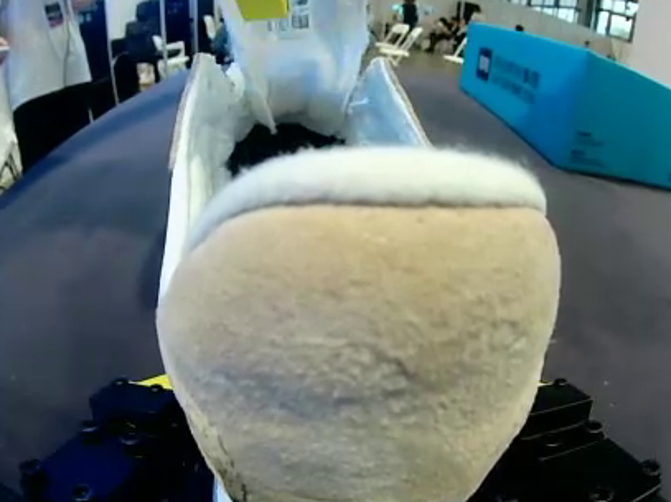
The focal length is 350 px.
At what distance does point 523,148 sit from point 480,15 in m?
6.572

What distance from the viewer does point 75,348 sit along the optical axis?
136 mm

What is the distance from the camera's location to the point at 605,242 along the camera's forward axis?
219 mm

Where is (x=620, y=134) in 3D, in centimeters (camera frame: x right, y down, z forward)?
(32.9, -13.2, 28.3)

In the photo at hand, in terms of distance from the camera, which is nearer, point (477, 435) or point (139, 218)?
point (477, 435)

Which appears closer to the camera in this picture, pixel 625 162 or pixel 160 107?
pixel 625 162

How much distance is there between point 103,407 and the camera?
6.2cm

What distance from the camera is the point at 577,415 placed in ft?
0.200

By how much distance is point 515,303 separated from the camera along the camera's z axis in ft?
0.154

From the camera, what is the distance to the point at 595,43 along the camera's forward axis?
13.706 feet

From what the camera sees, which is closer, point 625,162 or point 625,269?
point 625,269

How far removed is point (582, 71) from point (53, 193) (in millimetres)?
546

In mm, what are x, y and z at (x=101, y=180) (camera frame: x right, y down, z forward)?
(-226, -66, 274)

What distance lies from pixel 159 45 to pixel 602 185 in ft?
13.074

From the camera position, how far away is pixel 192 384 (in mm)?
52

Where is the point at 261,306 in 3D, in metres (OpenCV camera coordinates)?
(-0.010, 0.008, 0.047)

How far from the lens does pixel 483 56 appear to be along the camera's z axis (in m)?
0.479

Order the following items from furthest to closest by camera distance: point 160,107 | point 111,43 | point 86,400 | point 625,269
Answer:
point 111,43 → point 160,107 → point 625,269 → point 86,400

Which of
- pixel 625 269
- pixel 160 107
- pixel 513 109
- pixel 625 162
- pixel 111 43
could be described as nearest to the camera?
pixel 625 269

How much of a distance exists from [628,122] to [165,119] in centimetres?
58.9

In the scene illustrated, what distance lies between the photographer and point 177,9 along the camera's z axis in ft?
11.205

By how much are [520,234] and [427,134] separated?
35.4cm

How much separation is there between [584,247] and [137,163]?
15.84 inches
